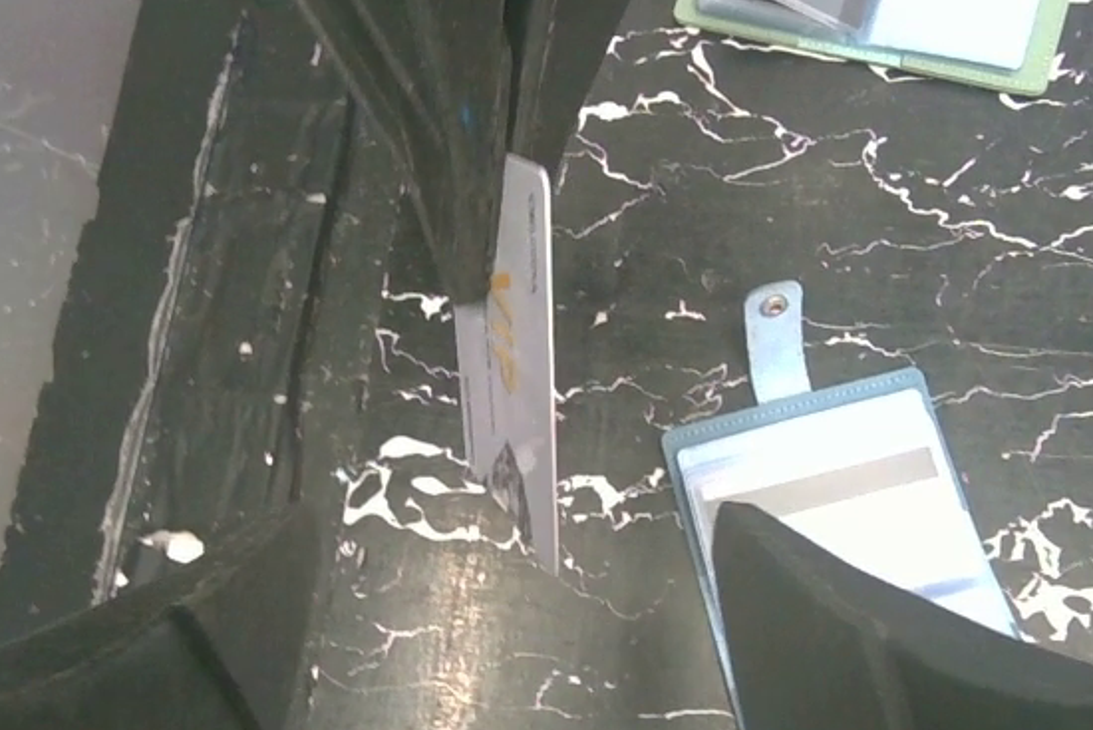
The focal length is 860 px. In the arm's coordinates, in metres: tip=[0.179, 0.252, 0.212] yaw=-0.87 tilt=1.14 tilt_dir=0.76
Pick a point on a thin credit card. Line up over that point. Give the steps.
Thin credit card: pixel (503, 327)
Going straight down, the gripper lands at: (580, 588)
Error right in the picture ≈ -0.004 m
Error up in the picture ≈ 0.042 m
Picture right, in the arm's axes = (cos(yaw), sin(yaw)) = (cos(-0.87), sin(-0.87)) = (0.645, -0.764)
Picture up, in the arm's axes = (-sin(yaw), cos(yaw)) = (0.764, 0.645)
Move = error right · picture right + error up · picture up = -0.004 · (0.645, -0.764) + 0.042 · (0.764, 0.645) = (0.030, 0.030) m
New position = tip + move = (0.179, 0.252) + (0.030, 0.030) = (0.209, 0.282) m
Length of the move = √(0.030² + 0.030²) = 0.042 m
Lined up already (within 0.02 m)? 0.042 ≥ 0.02, so no
